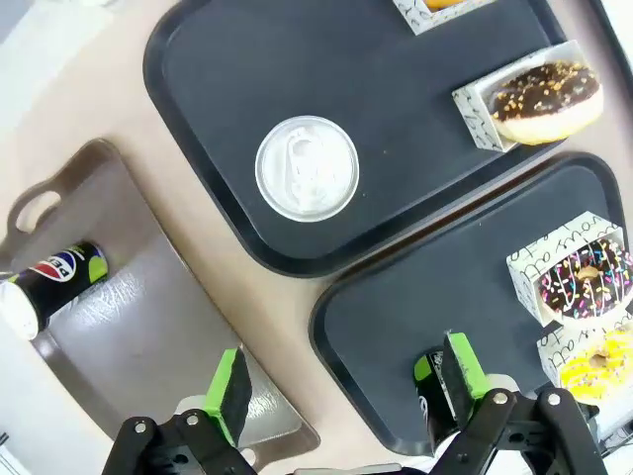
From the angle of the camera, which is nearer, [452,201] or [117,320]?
[452,201]

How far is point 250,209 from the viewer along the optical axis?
0.298m

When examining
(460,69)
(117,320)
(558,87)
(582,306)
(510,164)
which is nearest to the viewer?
(558,87)

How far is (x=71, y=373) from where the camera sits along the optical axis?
14.78 inches

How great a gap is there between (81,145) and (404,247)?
321mm

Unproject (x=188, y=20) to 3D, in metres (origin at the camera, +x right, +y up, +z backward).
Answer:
(-0.108, 0.187, -0.249)

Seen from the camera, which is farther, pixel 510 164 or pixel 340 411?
pixel 340 411

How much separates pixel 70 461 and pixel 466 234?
30.02 inches

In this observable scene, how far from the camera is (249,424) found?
37.7 centimetres

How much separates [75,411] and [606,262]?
0.674 m

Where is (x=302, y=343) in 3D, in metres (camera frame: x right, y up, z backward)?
(-0.014, -0.098, -0.339)

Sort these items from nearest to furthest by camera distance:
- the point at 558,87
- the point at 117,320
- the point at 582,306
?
the point at 558,87
the point at 582,306
the point at 117,320

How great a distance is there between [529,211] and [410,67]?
0.538 feet

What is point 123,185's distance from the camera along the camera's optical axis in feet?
0.974

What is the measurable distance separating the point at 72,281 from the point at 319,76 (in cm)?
27.2

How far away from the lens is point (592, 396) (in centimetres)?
25.6

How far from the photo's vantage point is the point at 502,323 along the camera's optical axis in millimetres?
321

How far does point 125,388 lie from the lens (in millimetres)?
378

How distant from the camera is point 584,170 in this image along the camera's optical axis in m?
0.267

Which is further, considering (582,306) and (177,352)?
(177,352)

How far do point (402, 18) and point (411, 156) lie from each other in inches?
4.54

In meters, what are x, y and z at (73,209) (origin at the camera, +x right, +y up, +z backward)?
(-0.247, 0.034, -0.307)

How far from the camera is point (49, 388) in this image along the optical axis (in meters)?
0.402
